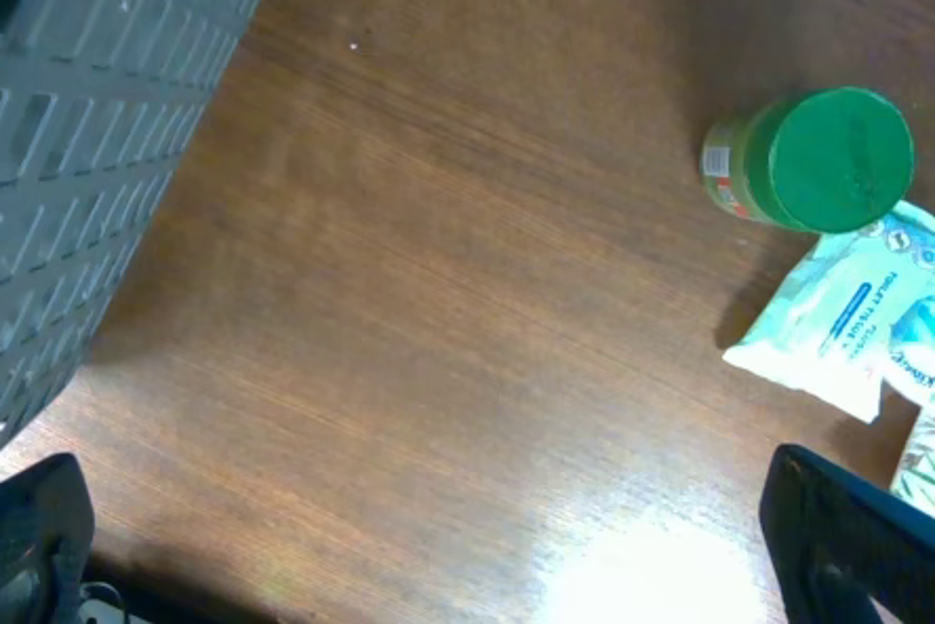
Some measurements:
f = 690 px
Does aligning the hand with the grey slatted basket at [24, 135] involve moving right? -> No.
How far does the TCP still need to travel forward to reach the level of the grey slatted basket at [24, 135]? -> 104 millimeters.
